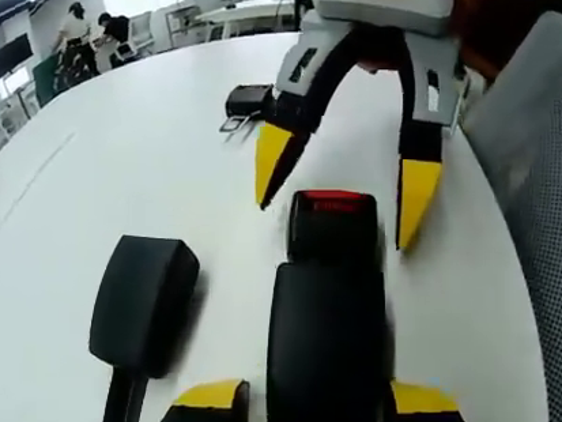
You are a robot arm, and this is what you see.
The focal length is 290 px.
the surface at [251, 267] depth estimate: 159 millimeters
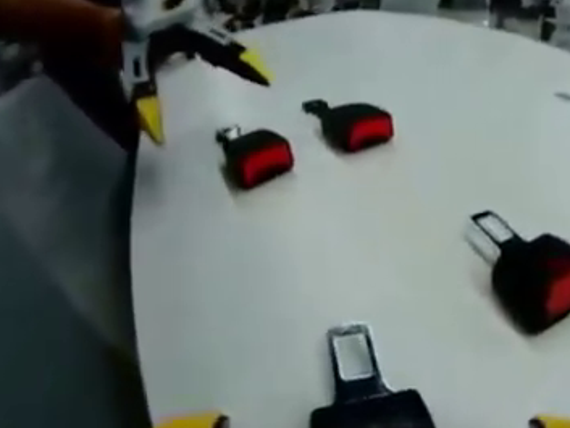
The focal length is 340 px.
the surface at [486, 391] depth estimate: 118 millimeters
